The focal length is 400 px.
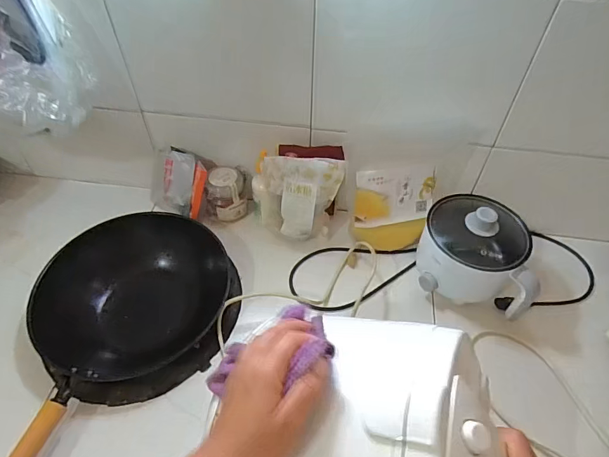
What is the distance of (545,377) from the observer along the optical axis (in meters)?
0.66

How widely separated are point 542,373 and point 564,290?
0.18 metres

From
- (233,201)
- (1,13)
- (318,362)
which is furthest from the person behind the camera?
(233,201)

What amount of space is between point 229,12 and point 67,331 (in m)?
0.57

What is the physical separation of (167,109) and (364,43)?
0.39 metres

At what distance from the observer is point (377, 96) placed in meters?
0.67

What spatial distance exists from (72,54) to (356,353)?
0.68m

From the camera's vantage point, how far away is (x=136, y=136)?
823 mm

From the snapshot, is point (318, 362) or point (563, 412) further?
point (563, 412)

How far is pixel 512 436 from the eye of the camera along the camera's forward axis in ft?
1.16

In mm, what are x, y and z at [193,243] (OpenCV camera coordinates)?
(-201, 27, 724)

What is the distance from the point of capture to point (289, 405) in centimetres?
30.6

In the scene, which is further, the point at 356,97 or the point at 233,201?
the point at 233,201

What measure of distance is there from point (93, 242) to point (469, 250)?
715 millimetres

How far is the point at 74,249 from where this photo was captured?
73.3 cm

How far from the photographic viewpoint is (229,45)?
646 mm

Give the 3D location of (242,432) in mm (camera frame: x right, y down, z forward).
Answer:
(-45, 149, 292)

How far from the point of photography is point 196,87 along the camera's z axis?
714 mm

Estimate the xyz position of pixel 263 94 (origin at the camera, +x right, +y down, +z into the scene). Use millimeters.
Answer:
(-71, -233, 700)

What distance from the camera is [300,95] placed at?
2.325 feet

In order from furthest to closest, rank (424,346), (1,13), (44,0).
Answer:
(44,0)
(1,13)
(424,346)

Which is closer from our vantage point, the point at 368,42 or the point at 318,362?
the point at 318,362

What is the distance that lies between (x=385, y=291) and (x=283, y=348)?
47.0 cm
